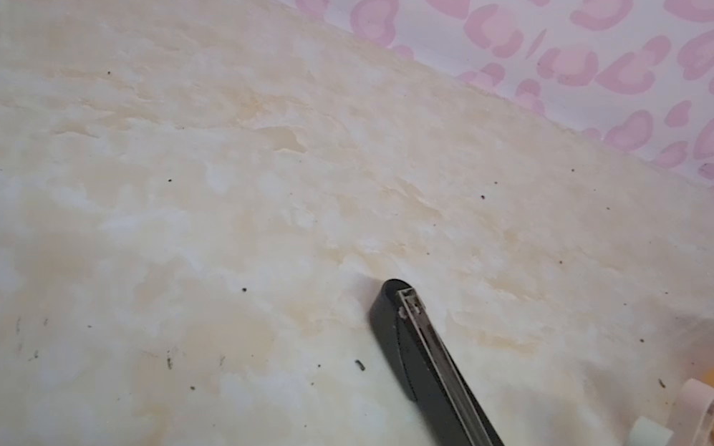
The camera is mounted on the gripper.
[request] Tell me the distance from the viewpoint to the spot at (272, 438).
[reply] Approximately 23.3 centimetres.
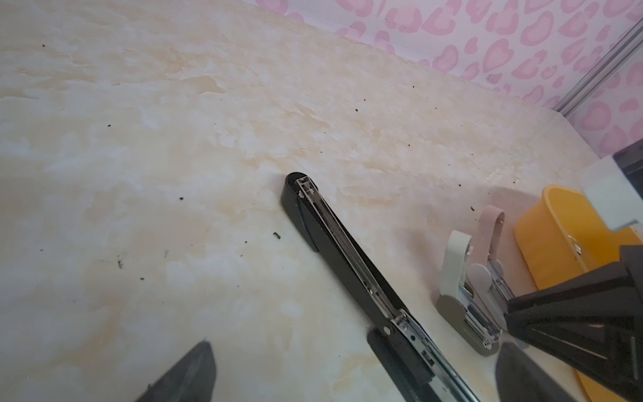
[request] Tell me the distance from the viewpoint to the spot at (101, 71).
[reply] Approximately 31.2 centimetres.
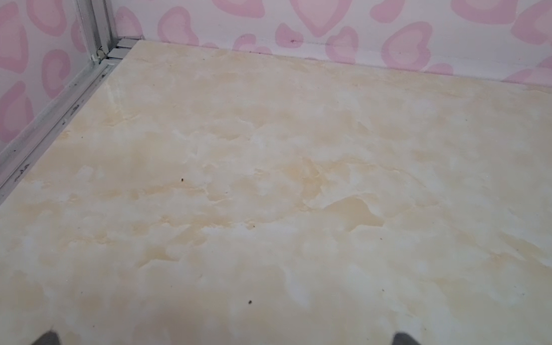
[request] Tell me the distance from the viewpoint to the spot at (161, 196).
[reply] Approximately 25.3 centimetres.
